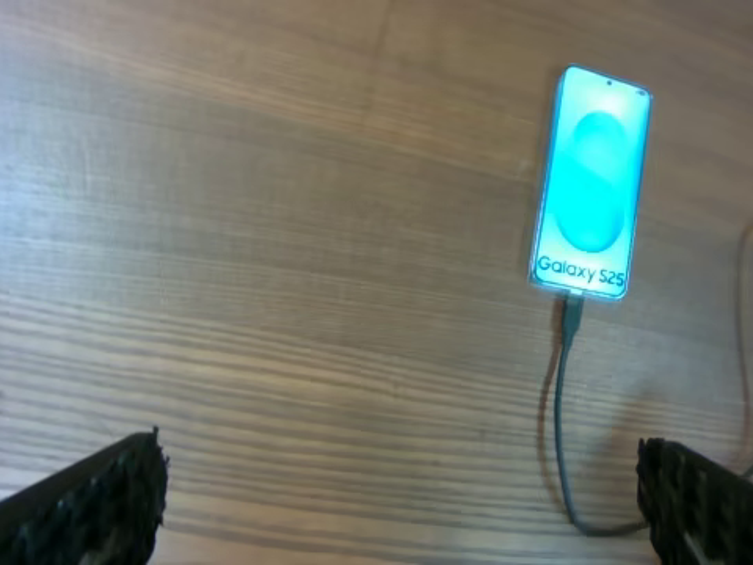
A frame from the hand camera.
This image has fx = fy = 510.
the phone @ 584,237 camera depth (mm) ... 330
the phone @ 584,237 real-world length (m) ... 0.147
